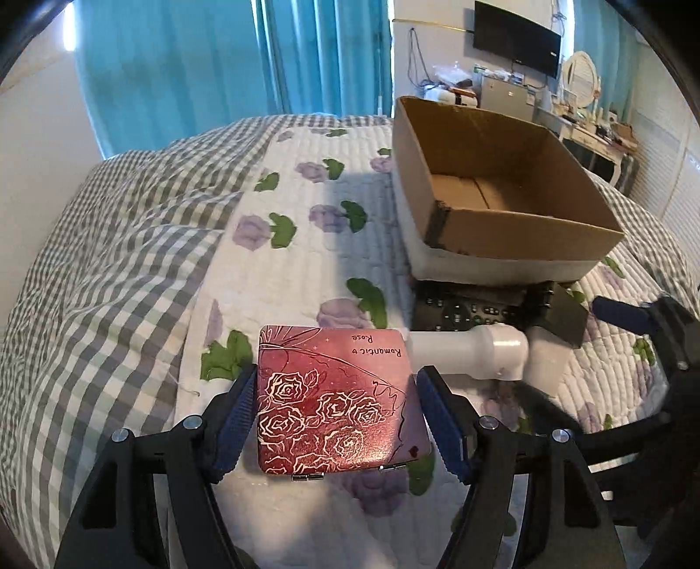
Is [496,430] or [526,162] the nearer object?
[496,430]

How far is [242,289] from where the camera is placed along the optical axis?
17.0cm

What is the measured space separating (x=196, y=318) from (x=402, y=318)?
0.152 metres

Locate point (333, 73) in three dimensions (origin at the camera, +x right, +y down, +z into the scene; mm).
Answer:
(-47, -1641, 1438)

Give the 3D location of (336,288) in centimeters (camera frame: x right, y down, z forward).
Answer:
(-0.3, -0.9, 20.8)

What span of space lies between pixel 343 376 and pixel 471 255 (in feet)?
0.423

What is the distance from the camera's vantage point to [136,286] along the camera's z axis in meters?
0.135

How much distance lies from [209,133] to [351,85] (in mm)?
1680

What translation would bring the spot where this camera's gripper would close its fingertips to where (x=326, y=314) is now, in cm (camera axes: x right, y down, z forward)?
(-1.0, -2.4, 6.2)

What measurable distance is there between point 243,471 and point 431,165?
357 millimetres

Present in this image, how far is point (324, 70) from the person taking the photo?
1423 mm

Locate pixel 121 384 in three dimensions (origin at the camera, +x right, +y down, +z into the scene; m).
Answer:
(-0.111, 0.043, 0.098)

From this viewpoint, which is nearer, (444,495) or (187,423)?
(187,423)

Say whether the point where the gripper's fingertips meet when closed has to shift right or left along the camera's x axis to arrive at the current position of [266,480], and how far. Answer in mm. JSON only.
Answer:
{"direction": "left", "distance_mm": 40}

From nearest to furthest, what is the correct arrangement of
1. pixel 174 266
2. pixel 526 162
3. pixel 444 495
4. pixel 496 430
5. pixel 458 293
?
pixel 496 430 < pixel 444 495 < pixel 174 266 < pixel 458 293 < pixel 526 162

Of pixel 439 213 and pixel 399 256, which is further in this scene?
pixel 399 256

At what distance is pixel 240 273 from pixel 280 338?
0.281 feet

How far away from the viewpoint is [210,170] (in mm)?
278

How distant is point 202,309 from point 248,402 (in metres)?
0.074

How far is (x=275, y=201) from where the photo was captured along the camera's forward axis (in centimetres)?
25.2

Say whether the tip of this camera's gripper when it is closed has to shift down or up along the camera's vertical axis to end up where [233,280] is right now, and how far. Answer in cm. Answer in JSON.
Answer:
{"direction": "up", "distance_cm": 4.7}

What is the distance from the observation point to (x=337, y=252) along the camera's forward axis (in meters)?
0.231

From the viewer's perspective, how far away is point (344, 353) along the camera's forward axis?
0.115 metres

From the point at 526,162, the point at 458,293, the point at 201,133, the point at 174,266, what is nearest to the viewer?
the point at 174,266

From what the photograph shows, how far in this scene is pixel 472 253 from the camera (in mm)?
171

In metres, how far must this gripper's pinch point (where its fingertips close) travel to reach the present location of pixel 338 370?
0.023

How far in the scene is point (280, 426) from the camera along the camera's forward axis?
0.089 m
